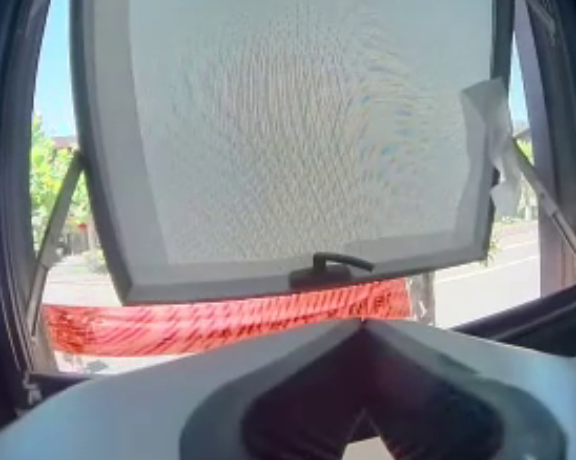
Prompt: How far into the scene is the can, counting from the camera? Measure in mm.
Response: I'd need a view that shows the can, and this one doesn't.

Prompt: What is the depth value of point (492, 57)? Measure in mm.
Response: The depth is 483 mm.

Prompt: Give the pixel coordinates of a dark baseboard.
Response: I can't tell, because I don't see any dark baseboard.

Prompt: Depth estimate for the handle, please. Measure in mm.
Response: Estimated at 648 mm.

Prompt: Could you estimate how far point (83, 45) is from the camera? Measure in mm.
Response: Roughly 448 mm from the viewpoint.

